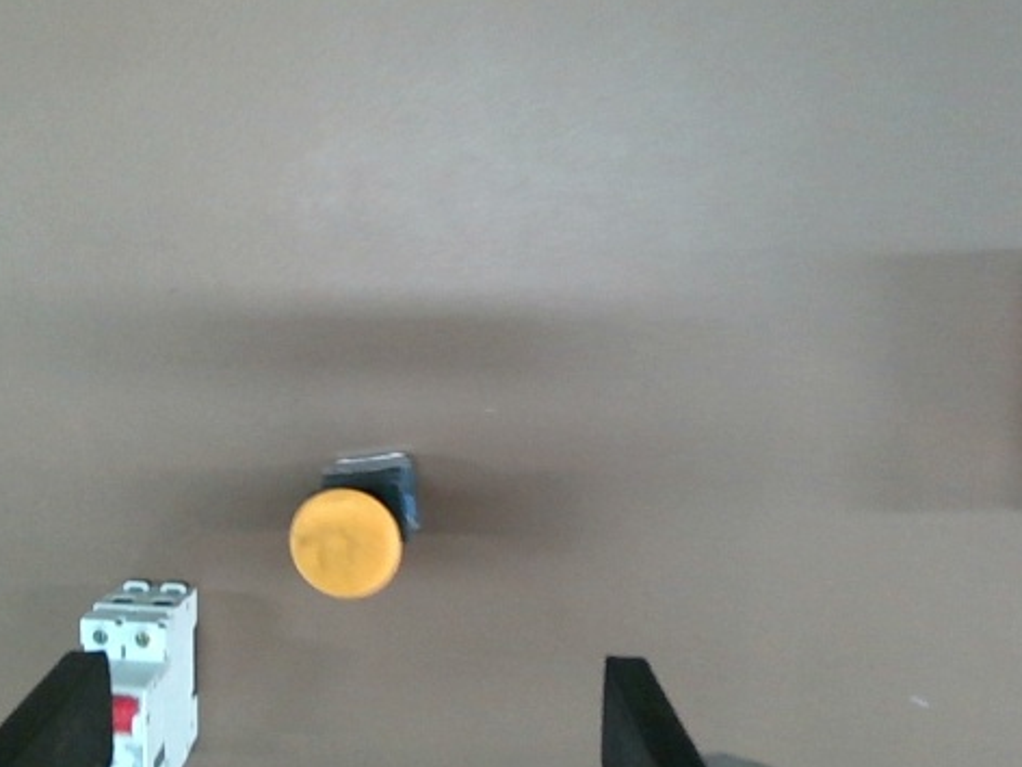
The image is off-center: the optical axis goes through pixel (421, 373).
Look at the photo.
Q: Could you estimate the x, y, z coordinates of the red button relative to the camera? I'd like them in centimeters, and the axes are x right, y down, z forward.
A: (-11.1, 12.8, 31.7)
